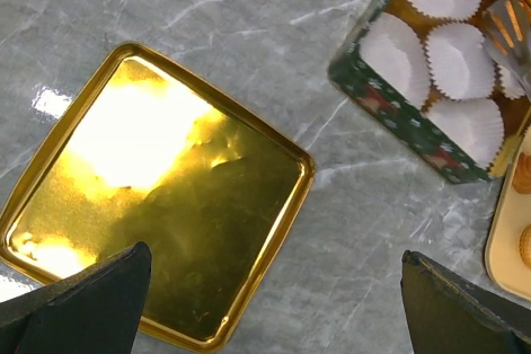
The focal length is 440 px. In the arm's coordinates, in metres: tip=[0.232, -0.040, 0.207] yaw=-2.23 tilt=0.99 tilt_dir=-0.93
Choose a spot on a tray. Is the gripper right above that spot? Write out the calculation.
Tray: at (153, 158)
Spot straight below the gripper: (185, 242)
Gap right in the picture: about -0.025 m
Gap up in the picture: about 0.062 m
Picture right, in the arm's axes = (cos(yaw), sin(yaw)) = (cos(-2.23), sin(-2.23)) = (-0.612, -0.790)
Picture up, in the arm's axes = (-sin(yaw), cos(yaw)) = (0.790, -0.612)
Move = gap right * picture right + gap up * picture up = -0.025 * (-0.612, -0.790) + 0.062 * (0.790, -0.612) = (0.064, -0.018) m
Target = tip + move = (0.232, -0.040) + (0.064, -0.018) = (0.296, -0.058) m
Length of the move = sqrt(0.064^2 + (-0.018)^2) = 0.066 m
Lined up (within 0.02 m)? 0.066 >= 0.02, so no
